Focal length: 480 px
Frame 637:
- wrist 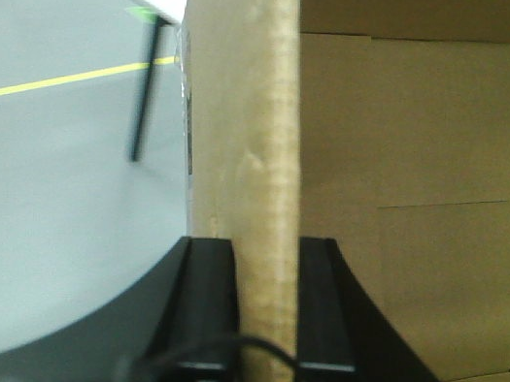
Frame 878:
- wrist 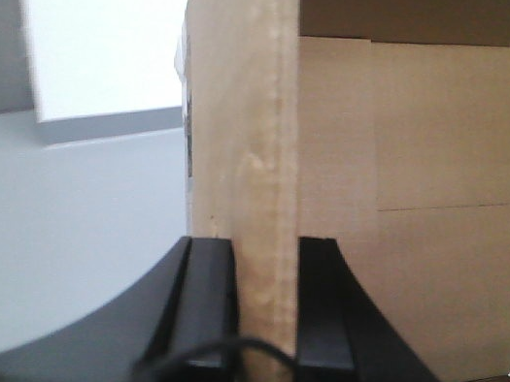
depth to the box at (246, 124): 8.6 centimeters.
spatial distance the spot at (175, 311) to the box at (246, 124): 3.5 centimeters.
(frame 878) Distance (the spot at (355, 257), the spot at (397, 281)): 4.3 centimeters.
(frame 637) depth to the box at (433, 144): 35.6 centimeters.
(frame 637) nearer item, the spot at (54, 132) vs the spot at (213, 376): The spot at (213, 376).
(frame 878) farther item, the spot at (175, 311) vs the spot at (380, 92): The spot at (380, 92).
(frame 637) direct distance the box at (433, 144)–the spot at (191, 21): 20.2 centimeters.
